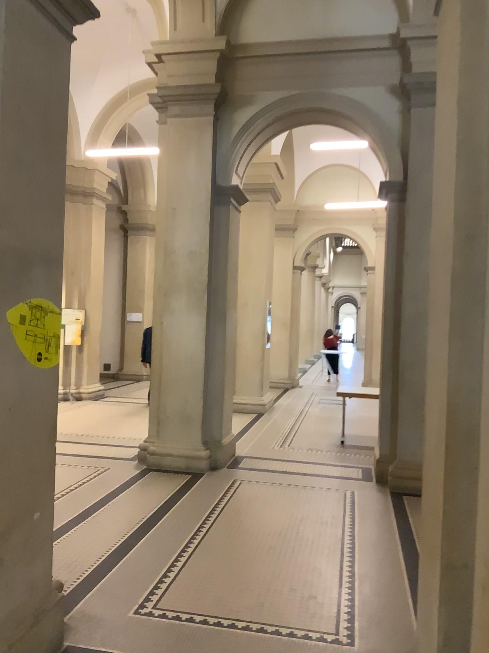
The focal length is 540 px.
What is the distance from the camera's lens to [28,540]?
2459 mm

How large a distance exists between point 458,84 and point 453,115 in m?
0.11

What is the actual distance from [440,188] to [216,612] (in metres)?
2.57

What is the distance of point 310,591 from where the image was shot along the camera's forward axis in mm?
3363

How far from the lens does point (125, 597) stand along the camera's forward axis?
322 centimetres

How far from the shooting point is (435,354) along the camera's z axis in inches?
73.8

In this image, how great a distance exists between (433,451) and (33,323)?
1.72 meters

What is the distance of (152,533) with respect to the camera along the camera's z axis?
418cm

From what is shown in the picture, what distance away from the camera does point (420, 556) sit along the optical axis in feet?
7.00

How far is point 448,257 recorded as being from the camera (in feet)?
6.10

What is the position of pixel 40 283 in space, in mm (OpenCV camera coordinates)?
(-909, -162, 2438)

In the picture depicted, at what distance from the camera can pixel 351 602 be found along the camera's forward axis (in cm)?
327

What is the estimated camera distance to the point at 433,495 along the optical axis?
1909mm

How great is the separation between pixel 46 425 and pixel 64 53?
1764mm

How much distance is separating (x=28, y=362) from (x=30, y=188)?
0.76 m

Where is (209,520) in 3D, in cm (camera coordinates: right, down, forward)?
(-28, 165, 446)

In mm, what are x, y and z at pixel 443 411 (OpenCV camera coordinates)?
(680, 311, 1852)

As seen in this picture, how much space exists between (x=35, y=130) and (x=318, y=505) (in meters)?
3.90
